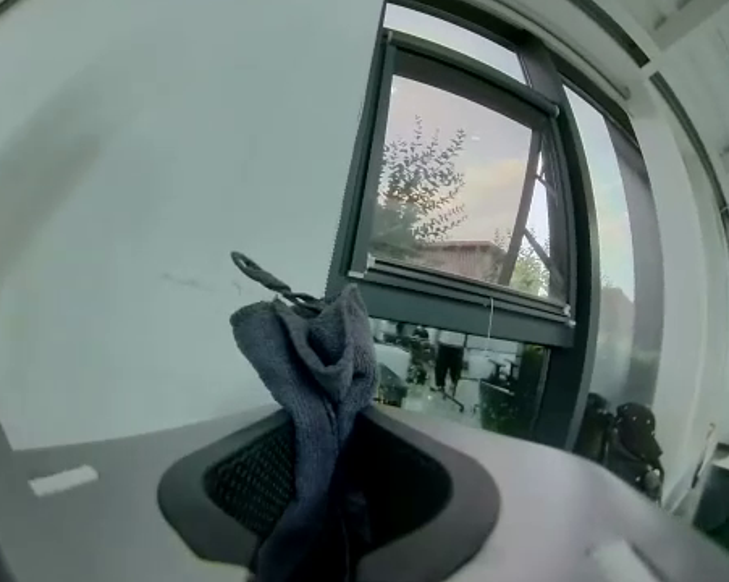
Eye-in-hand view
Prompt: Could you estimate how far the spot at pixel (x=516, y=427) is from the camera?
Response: 72.0 centimeters.

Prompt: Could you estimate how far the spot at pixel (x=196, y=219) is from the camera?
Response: 18.8 centimeters.

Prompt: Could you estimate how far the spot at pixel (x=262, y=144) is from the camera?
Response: 20.6 centimeters.

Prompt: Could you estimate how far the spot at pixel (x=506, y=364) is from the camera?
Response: 72.1 centimeters.

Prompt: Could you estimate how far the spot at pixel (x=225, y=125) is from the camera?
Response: 20.0 centimeters.

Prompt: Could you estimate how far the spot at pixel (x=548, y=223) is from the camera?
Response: 73.6 centimeters.

